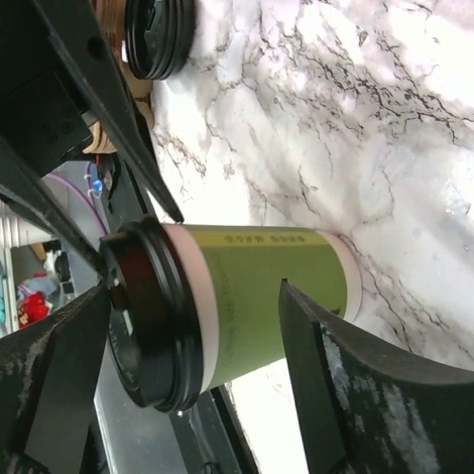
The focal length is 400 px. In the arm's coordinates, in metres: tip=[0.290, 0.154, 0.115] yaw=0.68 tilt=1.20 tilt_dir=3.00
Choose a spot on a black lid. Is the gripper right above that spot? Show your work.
Black lid: at (153, 332)
Where the gripper would land: (377, 268)
Error right in the image ≈ -0.011 m
Error up in the image ≈ -0.015 m
Image right, in the arm's axes = (cos(yaw), sin(yaw)) = (cos(0.68), sin(0.68)) = (0.778, 0.629)
Image up, in the arm's axes = (-sin(yaw), cos(yaw)) = (-0.629, 0.778)
Move = error right * image right + error up * image up = -0.011 * (0.778, 0.629) + (-0.015) * (-0.629, 0.778) = (0.001, -0.019) m
New position = tip + move = (0.290, 0.154) + (0.001, -0.019) = (0.291, 0.135) m
Distance to move = sqrt(0.001^2 + (-0.019)^2) = 0.019 m
Lined up (within 0.02 m)? 0.019 < 0.02, so yes
